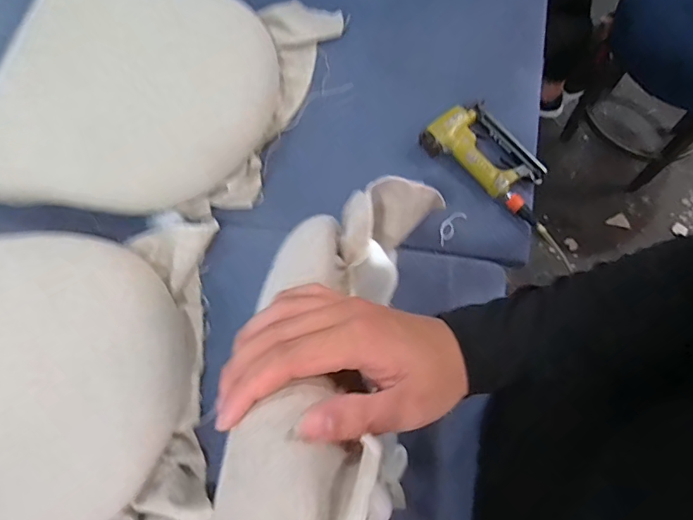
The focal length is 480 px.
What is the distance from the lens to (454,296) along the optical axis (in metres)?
0.787

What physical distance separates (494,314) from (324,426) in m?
0.172

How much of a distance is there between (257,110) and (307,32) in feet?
0.636

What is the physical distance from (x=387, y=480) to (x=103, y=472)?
0.384m

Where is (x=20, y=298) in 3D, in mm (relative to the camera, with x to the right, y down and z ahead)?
(-464, 56, 767)

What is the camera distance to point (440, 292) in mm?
788

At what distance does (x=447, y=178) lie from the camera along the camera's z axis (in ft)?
2.707

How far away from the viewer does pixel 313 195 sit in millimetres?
893

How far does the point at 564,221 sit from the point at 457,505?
1.176 metres

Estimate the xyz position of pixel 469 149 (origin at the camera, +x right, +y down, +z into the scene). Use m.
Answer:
(0.214, -0.190, 0.812)

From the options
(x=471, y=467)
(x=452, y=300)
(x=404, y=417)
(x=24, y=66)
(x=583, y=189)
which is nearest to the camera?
(x=404, y=417)

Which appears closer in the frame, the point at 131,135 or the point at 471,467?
the point at 471,467

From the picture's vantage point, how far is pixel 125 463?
701mm

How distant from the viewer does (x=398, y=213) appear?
21.53 inches

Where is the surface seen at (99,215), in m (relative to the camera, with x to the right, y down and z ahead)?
(-0.410, -0.076, 0.875)

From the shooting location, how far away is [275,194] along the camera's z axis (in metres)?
0.862

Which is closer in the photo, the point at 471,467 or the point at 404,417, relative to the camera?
the point at 404,417

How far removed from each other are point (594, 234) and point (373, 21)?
3.427 ft

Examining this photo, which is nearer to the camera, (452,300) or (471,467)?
(471,467)

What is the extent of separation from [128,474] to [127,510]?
51mm

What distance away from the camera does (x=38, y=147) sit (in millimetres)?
849

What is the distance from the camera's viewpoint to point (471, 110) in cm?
82.9

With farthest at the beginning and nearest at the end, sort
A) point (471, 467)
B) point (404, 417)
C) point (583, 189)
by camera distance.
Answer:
point (583, 189), point (471, 467), point (404, 417)
